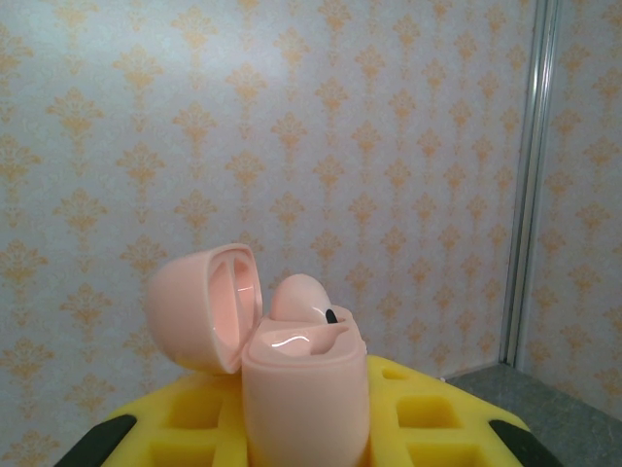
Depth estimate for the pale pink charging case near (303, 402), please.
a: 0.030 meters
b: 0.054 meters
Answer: b: 0.054 meters
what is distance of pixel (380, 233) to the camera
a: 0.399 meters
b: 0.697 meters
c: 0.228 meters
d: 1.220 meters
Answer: b: 0.697 meters
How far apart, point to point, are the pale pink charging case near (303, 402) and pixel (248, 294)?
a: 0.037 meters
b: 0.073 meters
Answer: a: 0.037 meters
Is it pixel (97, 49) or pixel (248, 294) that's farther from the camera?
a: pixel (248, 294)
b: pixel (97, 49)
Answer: b: pixel (97, 49)
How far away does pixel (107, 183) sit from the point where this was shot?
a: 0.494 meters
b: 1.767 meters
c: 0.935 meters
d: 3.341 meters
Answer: a: 0.494 meters
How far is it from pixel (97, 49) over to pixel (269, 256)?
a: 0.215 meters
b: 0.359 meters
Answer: b: 0.359 meters
